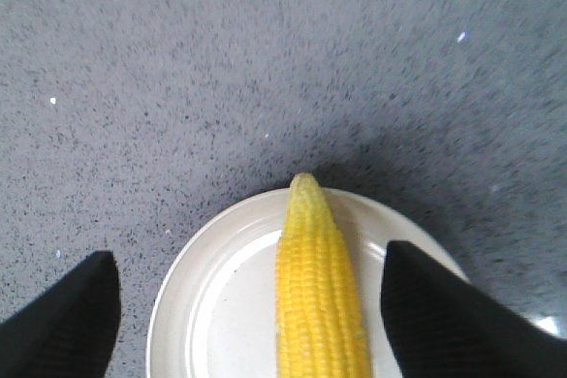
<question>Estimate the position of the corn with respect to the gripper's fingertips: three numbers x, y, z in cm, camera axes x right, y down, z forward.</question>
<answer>[3.7, 7.5, 12.4]</answer>
